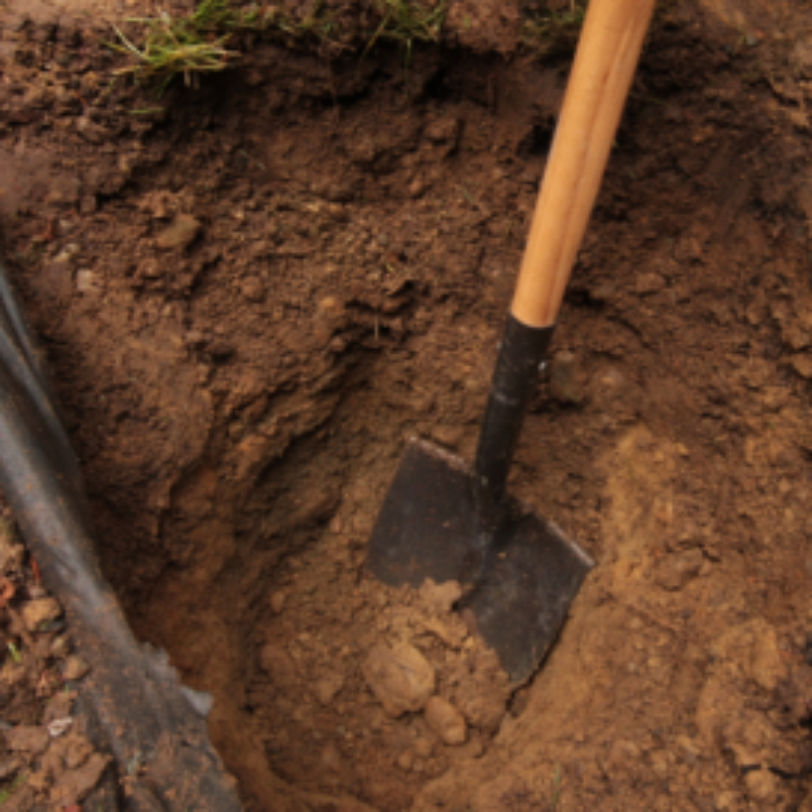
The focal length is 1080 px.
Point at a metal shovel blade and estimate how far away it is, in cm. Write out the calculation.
Location: (456, 554)
Edges: (394, 483), (560, 629)
Size in pixels = √((560 - 394)² + (629 - 483)²) = 221 px
True size ≈ 14.0 cm
Distance = focal length · true size / size in pixels = 1080 · 14.0 / 221 = 68.4 cm
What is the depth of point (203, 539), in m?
0.634
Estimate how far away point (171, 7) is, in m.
0.590
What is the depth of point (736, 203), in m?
0.634
